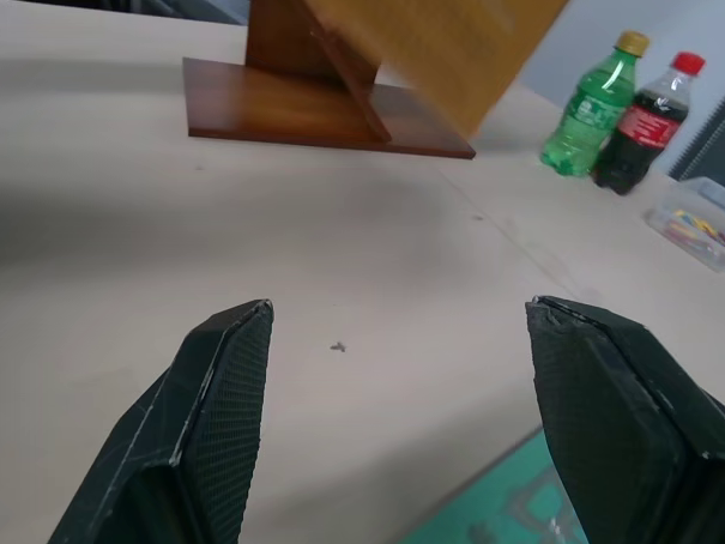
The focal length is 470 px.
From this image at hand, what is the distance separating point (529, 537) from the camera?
0.199m

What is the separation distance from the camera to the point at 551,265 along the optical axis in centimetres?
40.4

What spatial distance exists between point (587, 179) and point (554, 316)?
0.546m

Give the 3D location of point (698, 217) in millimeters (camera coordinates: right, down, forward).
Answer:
(376, -61, 527)

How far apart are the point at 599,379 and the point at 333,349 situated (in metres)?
0.213

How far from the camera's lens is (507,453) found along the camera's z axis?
254 mm

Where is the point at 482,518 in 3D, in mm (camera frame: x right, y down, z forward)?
(51, 105, 201)

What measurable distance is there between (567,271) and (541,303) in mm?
334

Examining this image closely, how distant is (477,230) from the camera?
0.415 m

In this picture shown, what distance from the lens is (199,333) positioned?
0.080 m

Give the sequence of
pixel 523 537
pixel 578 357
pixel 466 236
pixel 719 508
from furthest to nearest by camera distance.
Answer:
pixel 466 236 > pixel 523 537 > pixel 578 357 > pixel 719 508

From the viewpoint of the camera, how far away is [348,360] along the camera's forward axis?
0.272 meters

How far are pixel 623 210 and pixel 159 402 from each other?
0.570 meters

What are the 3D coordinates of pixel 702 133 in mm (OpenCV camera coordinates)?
(532, -216, 733)

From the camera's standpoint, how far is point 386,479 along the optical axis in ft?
0.740

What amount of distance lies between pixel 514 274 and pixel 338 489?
0.232 meters

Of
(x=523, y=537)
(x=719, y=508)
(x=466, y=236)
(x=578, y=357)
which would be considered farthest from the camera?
(x=466, y=236)

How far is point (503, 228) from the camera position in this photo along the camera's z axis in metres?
0.429

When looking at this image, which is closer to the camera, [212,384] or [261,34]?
[212,384]

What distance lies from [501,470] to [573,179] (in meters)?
0.436

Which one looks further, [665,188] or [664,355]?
[665,188]

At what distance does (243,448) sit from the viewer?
7.8cm

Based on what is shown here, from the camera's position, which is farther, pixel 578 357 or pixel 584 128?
pixel 584 128
